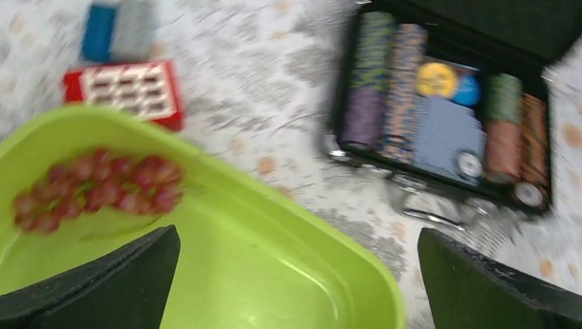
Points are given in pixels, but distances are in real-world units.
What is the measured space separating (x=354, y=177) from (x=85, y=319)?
0.395 meters

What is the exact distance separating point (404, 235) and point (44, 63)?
415 mm

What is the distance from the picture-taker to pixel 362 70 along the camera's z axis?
45.9cm

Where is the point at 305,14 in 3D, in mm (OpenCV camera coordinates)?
(19, -185, 516)

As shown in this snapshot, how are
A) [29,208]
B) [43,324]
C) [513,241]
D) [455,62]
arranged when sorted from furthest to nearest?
[455,62]
[513,241]
[29,208]
[43,324]

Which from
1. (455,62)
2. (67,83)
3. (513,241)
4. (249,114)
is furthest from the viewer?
(455,62)

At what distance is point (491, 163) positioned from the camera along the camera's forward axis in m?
0.480

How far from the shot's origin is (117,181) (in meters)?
0.350

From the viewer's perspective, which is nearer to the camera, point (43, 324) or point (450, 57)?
point (43, 324)

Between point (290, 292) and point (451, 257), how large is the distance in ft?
1.006

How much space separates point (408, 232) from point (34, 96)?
409 mm

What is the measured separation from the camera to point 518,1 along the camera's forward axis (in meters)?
0.507

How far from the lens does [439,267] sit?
12.3 cm

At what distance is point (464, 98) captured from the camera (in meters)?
0.526

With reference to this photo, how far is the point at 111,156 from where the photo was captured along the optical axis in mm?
361

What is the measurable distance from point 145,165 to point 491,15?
458mm

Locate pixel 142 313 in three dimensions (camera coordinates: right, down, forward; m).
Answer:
(-0.042, 0.042, 0.115)

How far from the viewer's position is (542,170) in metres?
0.490

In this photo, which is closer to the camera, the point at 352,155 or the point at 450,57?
the point at 352,155

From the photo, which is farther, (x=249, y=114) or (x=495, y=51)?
(x=495, y=51)

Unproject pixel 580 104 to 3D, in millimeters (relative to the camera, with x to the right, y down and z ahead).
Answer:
(439, -92, 607)

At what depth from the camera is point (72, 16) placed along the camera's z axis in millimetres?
434

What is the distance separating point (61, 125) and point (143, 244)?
0.255 meters
